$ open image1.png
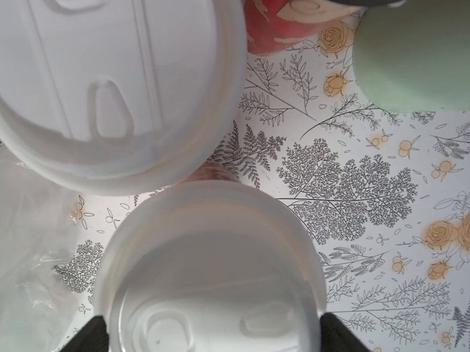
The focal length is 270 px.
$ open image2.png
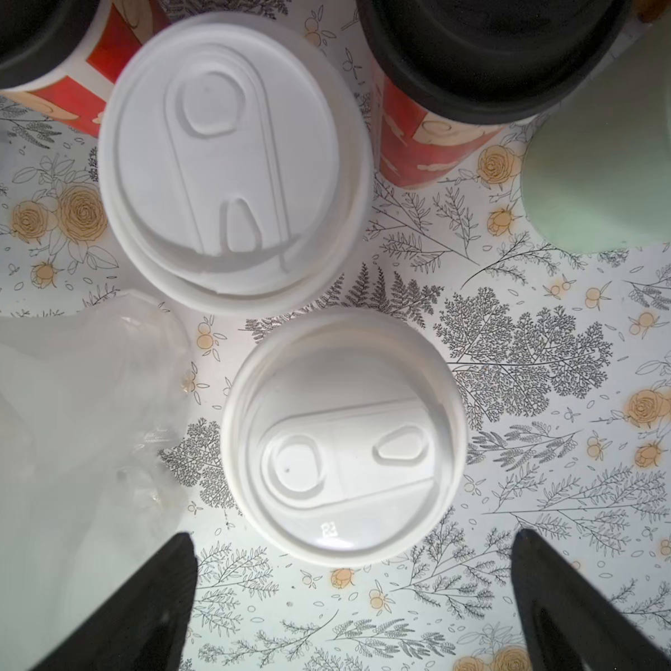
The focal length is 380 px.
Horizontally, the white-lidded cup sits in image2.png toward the left.
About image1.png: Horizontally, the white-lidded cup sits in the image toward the left.
